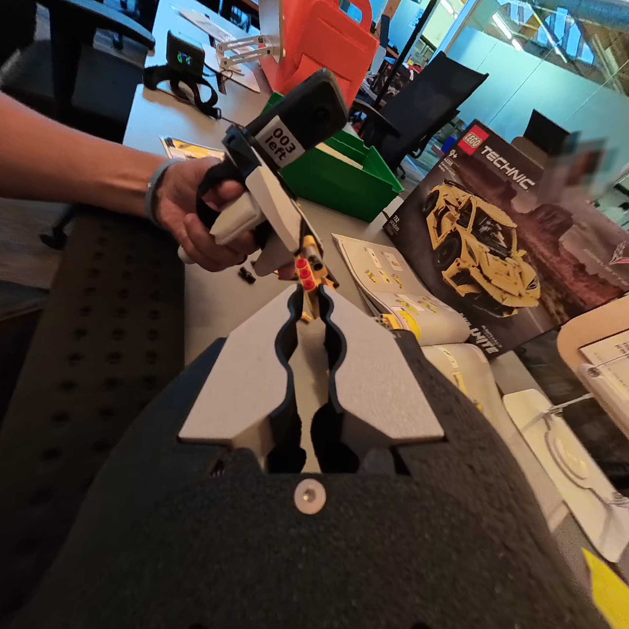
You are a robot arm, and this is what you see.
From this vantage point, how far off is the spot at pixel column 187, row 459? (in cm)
5.9
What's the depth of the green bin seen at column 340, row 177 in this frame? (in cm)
52.5
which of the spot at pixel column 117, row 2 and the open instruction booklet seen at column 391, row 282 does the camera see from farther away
spot at pixel column 117, row 2
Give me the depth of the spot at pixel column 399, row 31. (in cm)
467.0
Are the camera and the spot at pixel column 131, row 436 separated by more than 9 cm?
No.
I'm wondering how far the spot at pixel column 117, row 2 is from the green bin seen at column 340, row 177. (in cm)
436.4
